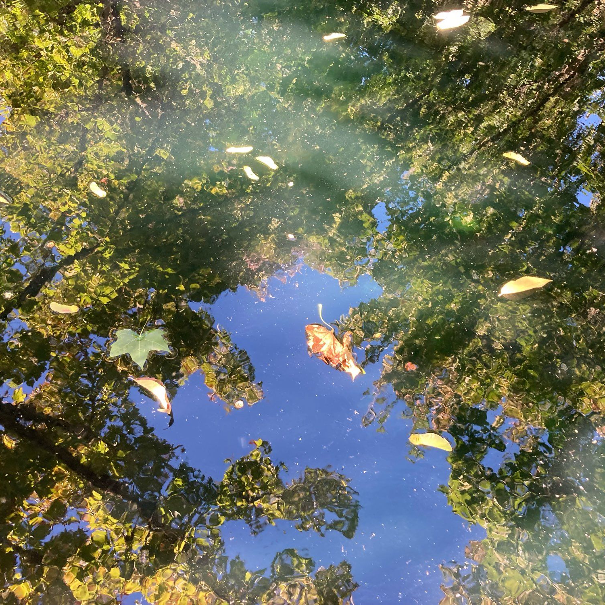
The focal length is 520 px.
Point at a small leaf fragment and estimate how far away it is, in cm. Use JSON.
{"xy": [138, 344], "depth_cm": 65.2}
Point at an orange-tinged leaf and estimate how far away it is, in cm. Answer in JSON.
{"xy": [332, 348], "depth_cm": 67.4}
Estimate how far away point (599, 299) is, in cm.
69.4
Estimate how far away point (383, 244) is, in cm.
76.6
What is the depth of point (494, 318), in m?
0.69
